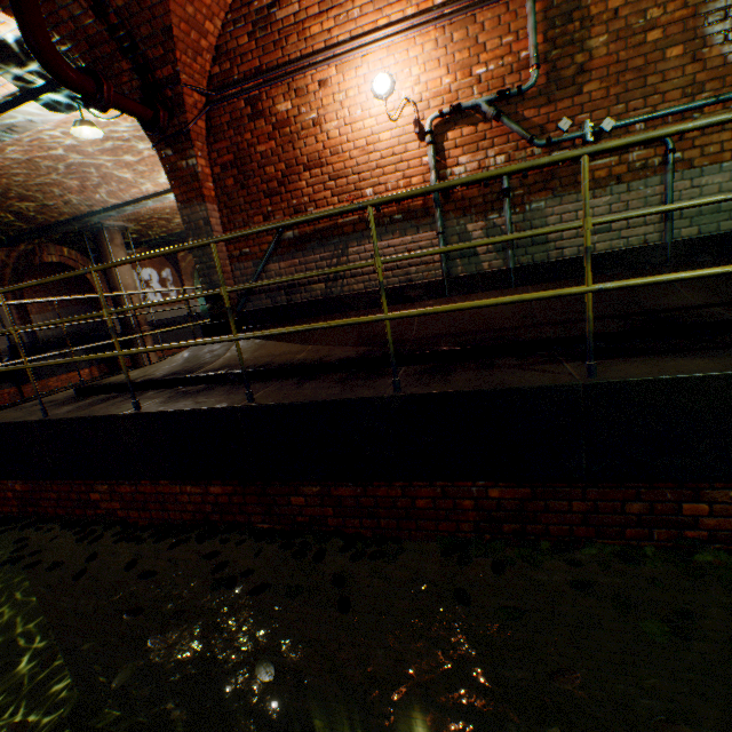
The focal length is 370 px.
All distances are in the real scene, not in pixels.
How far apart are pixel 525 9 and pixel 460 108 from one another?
1.02 meters

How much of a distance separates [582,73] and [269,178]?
3647 millimetres

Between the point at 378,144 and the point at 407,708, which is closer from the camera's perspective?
the point at 407,708

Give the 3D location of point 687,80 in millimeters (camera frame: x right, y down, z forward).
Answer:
(3045, -2698, 3461)

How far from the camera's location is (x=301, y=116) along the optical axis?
14.7ft

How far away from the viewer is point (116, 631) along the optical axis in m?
4.49

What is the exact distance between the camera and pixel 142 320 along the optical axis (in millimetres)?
15594

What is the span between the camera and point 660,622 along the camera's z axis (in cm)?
196

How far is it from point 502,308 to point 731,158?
8.17 feet

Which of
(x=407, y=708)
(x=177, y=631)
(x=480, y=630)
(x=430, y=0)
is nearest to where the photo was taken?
(x=480, y=630)

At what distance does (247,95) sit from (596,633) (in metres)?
6.54

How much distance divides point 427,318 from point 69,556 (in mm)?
5075

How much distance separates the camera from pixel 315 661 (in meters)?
3.65

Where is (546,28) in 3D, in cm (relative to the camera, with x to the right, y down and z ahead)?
(179, -337, 364)

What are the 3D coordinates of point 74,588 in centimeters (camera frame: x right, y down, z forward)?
(-357, 273, 449)

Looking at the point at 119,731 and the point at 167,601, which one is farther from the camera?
the point at 119,731

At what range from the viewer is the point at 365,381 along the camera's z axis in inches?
122

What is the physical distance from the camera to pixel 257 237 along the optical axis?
5051 mm

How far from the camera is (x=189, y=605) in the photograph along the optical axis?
156 inches

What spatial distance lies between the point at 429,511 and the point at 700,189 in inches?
162

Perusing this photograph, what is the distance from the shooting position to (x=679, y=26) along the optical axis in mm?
3383

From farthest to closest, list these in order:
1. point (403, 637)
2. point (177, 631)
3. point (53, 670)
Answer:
1. point (53, 670)
2. point (177, 631)
3. point (403, 637)
